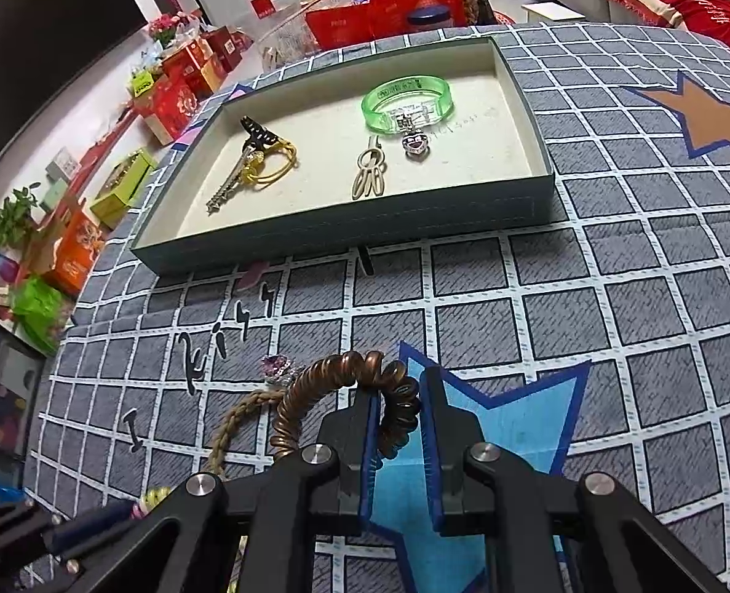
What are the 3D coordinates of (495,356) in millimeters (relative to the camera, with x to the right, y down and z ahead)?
(58, 27, 161)

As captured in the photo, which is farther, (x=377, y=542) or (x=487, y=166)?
(x=487, y=166)

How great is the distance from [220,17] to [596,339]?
515.2cm

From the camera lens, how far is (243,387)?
0.638 feet

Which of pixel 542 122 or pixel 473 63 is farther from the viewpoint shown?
pixel 473 63

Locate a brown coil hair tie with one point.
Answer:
[308,389]

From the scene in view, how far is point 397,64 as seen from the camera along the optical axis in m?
0.304

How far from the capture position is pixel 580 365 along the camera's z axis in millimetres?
145

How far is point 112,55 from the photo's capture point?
1.799 m

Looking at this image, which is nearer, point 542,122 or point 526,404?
point 526,404

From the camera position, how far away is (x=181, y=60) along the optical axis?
193.1 centimetres

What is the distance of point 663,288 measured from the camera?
14.6cm

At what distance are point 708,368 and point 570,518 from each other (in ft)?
0.422

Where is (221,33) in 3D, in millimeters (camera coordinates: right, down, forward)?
(-1147, -1975, 2222)

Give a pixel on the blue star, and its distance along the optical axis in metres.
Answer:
[504, 401], 0.149 metres

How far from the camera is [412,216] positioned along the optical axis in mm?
194

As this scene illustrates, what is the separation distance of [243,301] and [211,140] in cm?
21.7

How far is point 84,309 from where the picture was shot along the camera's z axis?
29.9cm

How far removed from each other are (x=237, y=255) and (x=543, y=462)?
0.211 metres
